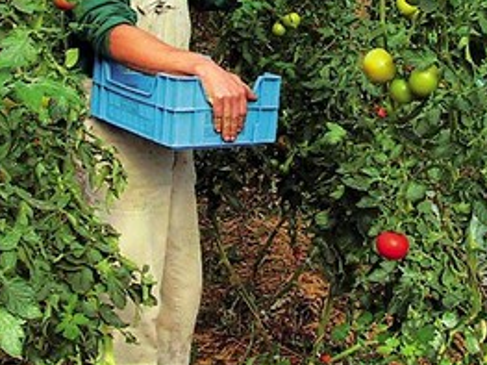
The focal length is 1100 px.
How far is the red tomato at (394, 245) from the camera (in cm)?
214.6
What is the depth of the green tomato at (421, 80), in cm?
204.7
